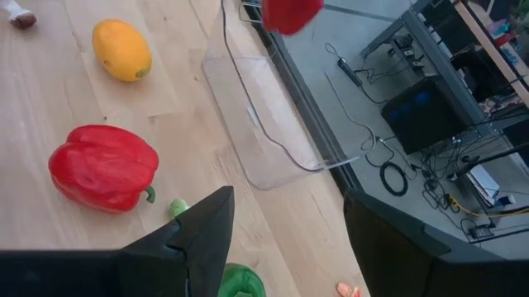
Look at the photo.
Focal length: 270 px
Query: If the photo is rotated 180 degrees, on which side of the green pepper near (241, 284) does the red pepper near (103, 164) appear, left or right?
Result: right
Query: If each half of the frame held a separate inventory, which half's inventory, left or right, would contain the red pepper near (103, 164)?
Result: left
